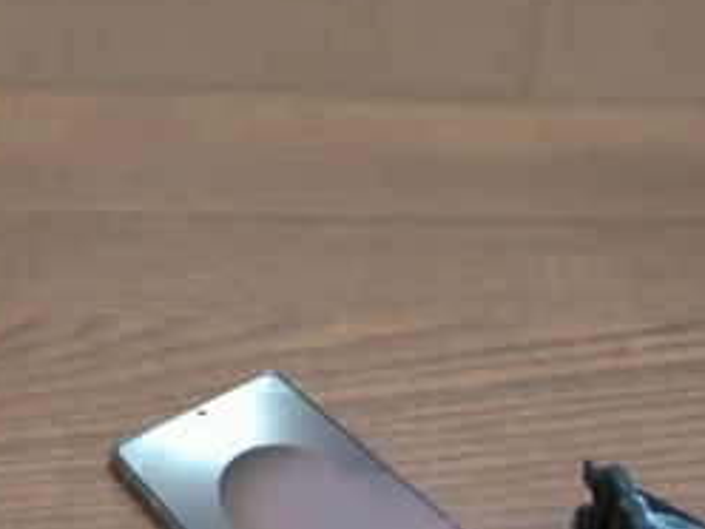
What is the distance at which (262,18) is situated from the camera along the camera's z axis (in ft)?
1.993

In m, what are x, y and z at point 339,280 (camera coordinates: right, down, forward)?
(-0.008, 0.007, 0.451)

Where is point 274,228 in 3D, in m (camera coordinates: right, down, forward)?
(-0.041, -0.018, 0.482)

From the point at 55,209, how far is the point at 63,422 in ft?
0.522

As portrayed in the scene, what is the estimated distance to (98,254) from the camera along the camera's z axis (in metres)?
0.435

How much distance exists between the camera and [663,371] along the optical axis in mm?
435

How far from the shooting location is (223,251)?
1.495 feet

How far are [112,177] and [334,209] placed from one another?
0.403ft

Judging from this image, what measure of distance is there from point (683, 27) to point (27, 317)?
1.668 feet

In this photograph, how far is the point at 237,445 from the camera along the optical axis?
1.103 ft

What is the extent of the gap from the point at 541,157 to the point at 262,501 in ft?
1.151

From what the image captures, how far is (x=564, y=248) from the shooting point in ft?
1.680

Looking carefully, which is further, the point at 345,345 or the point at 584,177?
the point at 584,177

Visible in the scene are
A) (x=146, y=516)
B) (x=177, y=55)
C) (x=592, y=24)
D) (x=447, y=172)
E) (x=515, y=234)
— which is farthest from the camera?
(x=592, y=24)

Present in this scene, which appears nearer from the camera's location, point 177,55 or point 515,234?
point 515,234

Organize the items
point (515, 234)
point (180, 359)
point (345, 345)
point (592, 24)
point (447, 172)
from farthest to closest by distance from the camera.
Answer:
point (592, 24)
point (447, 172)
point (515, 234)
point (345, 345)
point (180, 359)

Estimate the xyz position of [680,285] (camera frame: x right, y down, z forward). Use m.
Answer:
(0.156, 0.009, 0.500)

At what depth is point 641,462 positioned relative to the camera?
0.384 meters

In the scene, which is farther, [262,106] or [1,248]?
[262,106]

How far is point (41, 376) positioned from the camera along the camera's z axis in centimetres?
35.7

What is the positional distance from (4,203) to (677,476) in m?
0.327

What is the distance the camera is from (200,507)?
12.30 inches

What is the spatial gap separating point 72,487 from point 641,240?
1.111ft
